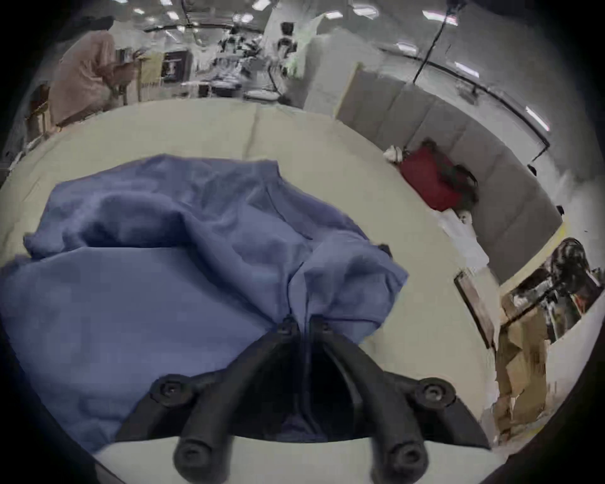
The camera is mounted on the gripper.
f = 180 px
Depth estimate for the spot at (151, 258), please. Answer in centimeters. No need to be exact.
Around 11 centimeters.
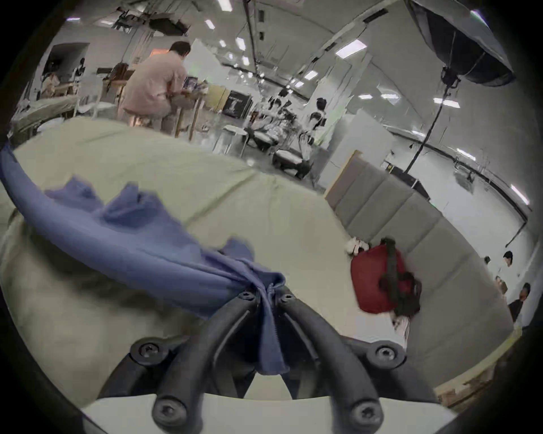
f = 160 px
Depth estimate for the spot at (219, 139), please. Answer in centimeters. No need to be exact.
Around 289 centimeters.
